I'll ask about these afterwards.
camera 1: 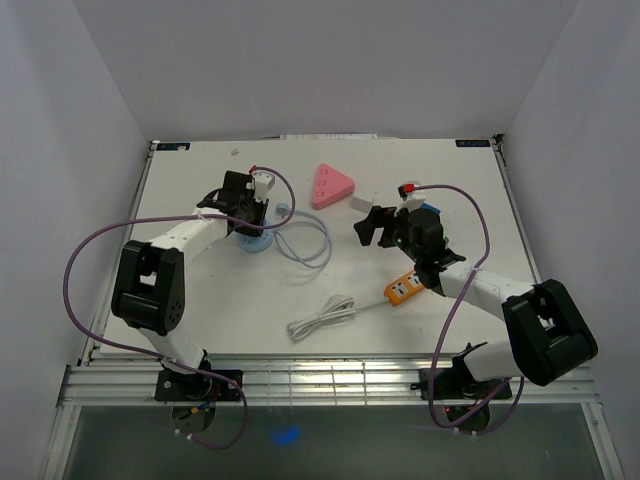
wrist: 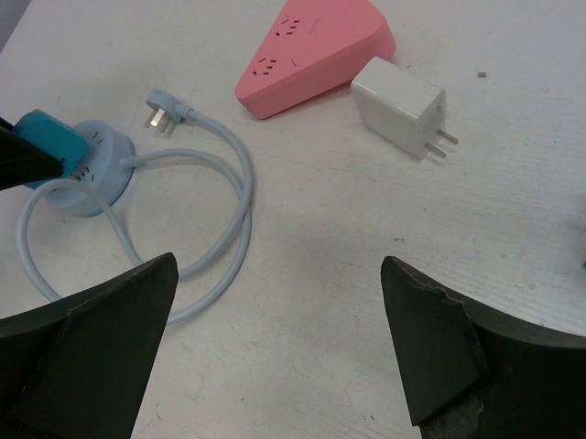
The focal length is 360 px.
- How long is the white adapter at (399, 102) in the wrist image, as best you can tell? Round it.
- I'd guess 0.08 m.
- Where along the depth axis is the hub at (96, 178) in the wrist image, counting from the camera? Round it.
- It's 0.35 m away.
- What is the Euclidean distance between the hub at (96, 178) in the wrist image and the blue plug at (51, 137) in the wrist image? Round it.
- ~0.05 m
